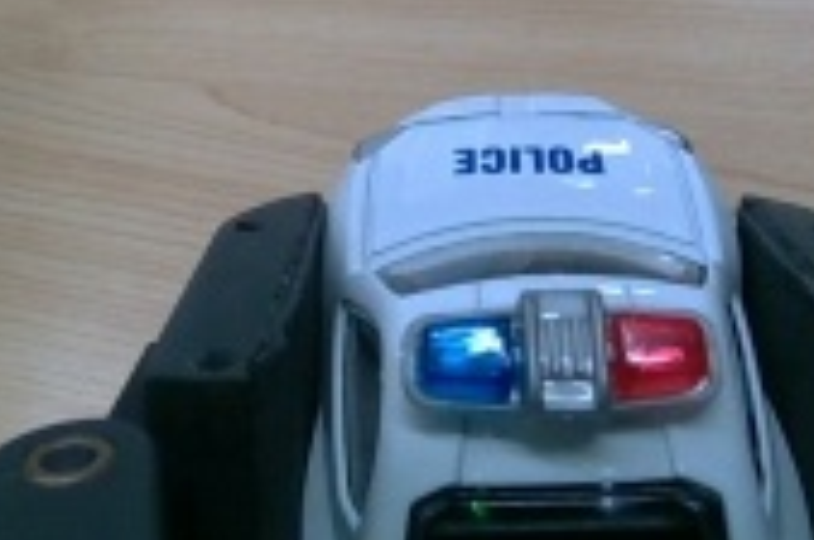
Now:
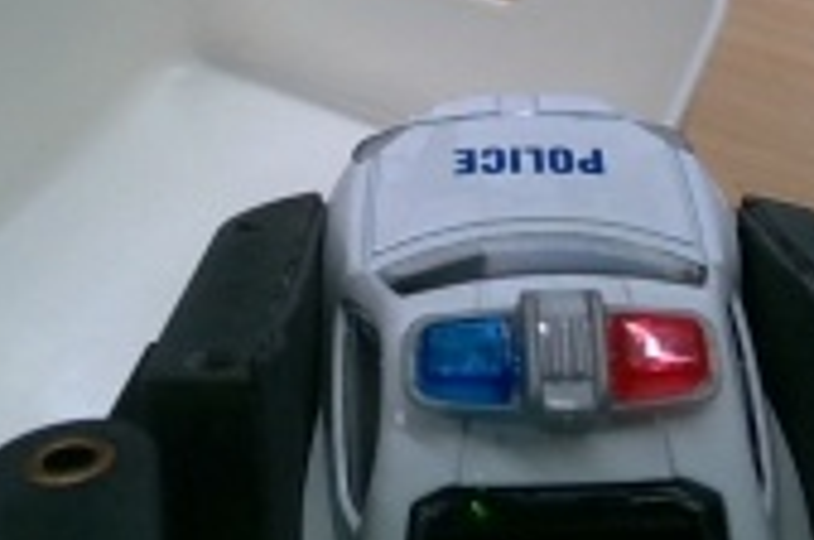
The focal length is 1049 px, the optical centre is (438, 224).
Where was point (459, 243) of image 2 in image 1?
moved
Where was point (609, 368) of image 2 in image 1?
moved
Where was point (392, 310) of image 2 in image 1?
moved
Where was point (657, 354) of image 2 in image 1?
moved
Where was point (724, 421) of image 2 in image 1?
moved
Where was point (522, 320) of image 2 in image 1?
moved
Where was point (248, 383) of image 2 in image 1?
on the gripper
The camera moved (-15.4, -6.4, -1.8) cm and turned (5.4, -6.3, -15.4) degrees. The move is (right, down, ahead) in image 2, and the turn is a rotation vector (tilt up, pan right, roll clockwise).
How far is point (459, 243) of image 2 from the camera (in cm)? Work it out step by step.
In image 1: it moved, so can't triangulate
Depth by eye ≈ 8.9 cm
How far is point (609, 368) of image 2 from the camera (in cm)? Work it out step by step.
In image 1: it moved, so can't triangulate
Depth by eye ≈ 8.0 cm
